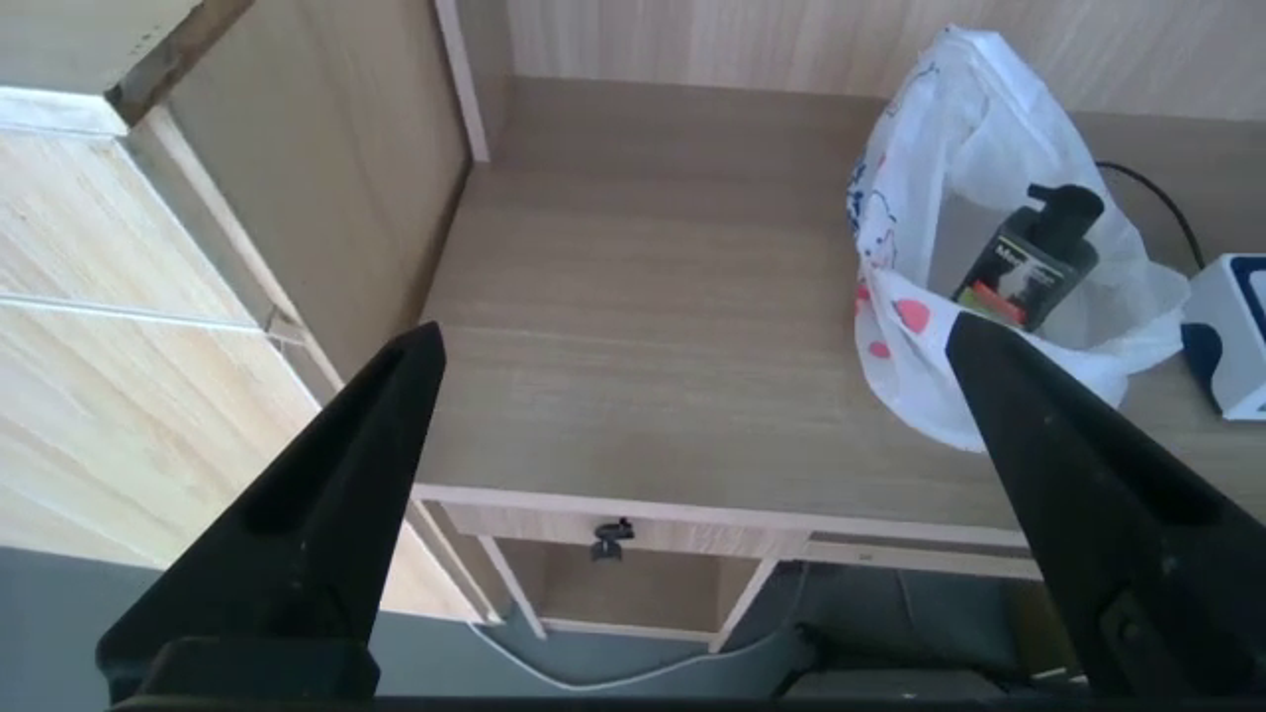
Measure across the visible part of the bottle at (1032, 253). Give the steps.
True size ≈ 5.8 cm
Opposite edges: (1000, 229), (1074, 284)
Size in pixels = sqrt((1074 - 1000)^2 + (284 - 229)^2) = 92 px
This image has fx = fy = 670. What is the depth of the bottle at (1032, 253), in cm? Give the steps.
Distance from the camera = focal length * true size / size in pixels = 670 * 5.8 / 92 = 42.2 cm
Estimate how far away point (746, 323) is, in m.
0.505
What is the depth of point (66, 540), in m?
0.946
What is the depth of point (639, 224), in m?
0.562
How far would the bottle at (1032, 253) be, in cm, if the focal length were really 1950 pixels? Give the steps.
Distance from the camera = focal length * true size / size in pixels = 1950 * 5.8 / 92 = 122.9 cm
